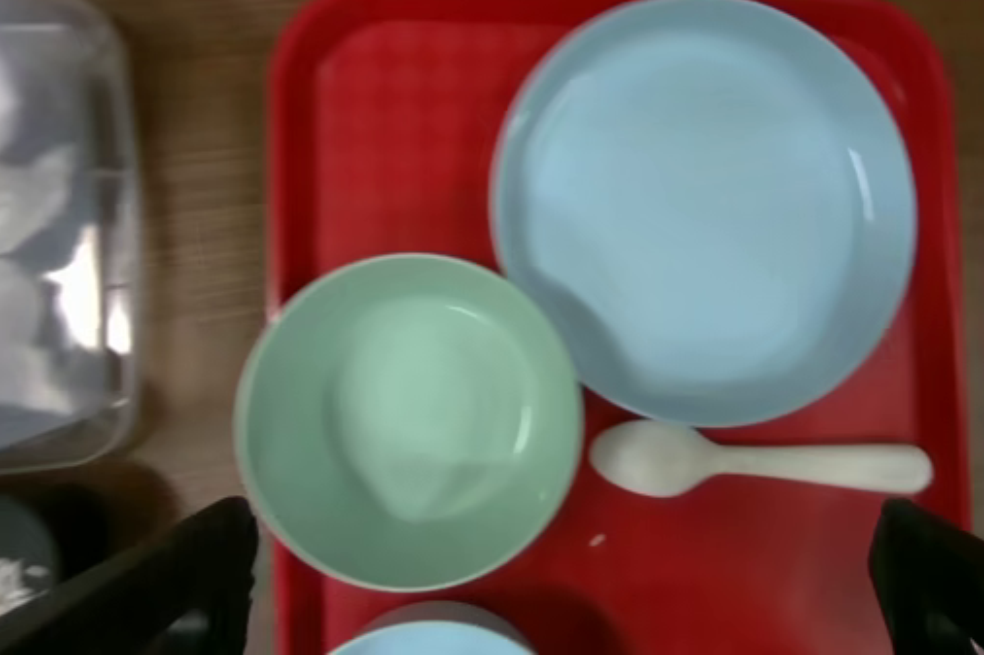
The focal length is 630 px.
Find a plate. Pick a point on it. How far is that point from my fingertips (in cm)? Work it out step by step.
Where the fingertips would meet: at (564, 530), depth ≈ 9.5 cm
Plate: at (706, 191), depth ≈ 28.7 cm
Forward = object depth - fingertip depth = 28.7 - 9.5 = 19.2 cm
Right of the fingertips ≈ 6.3 cm
Down from the fingertips ≈ -8.7 cm
Distance = √(forward² + right² + down²) = √(19.2² + 6.3² + (-8.7)²) = 22.0 cm
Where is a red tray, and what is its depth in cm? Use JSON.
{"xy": [718, 570], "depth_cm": 28.2}
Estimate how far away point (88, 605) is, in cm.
6.3
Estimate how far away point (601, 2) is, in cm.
27.6
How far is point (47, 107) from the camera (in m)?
0.23
